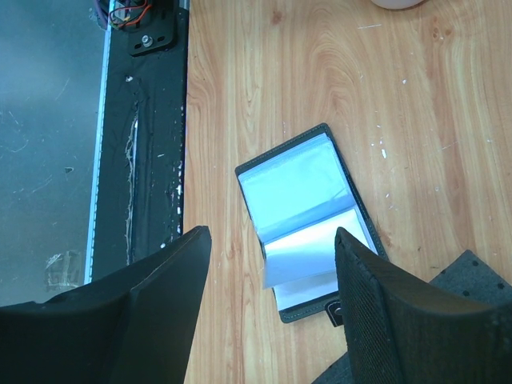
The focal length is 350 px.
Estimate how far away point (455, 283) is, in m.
0.25
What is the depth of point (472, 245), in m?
0.27
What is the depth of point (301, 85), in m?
0.35
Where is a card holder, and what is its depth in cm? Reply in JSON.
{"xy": [306, 204], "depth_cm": 31.2}
